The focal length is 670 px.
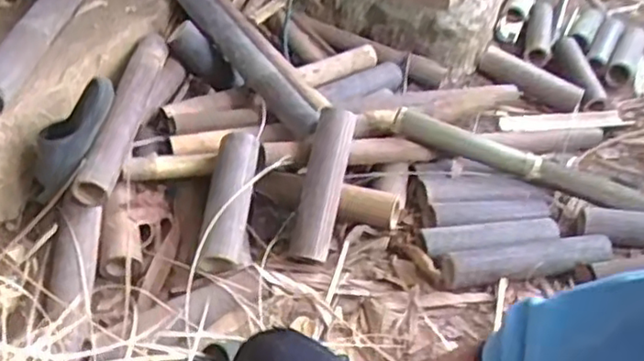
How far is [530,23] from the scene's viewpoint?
7.716ft

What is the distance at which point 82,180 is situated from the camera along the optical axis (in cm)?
125.1

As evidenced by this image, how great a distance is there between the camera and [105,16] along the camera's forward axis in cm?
154.6

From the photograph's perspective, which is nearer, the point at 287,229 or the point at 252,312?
the point at 252,312

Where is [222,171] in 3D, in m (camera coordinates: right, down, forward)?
(-0.205, -0.018, 1.390)

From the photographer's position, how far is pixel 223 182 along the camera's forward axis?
1385mm

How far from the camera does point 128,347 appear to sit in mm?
1086

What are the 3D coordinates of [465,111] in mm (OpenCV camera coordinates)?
(380, -183, 1785)

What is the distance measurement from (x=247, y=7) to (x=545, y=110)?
2.918ft

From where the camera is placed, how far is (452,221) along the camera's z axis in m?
1.457

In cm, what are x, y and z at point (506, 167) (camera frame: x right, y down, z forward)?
(43.0, -3.1, 156.6)

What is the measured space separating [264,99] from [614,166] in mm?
931

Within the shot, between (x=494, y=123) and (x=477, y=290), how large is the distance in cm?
63.0

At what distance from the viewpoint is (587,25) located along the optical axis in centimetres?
245.0

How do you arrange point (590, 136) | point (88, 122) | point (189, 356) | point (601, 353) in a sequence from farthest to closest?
point (590, 136) > point (88, 122) > point (189, 356) > point (601, 353)

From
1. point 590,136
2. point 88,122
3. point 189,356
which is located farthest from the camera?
point 590,136

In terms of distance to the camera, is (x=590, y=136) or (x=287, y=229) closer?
(x=287, y=229)

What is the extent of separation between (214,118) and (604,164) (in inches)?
40.10

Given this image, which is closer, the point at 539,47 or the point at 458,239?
the point at 458,239

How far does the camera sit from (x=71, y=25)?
1.471 meters

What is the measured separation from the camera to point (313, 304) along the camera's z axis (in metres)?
1.305

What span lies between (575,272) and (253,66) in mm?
846

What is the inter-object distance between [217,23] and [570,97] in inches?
41.76
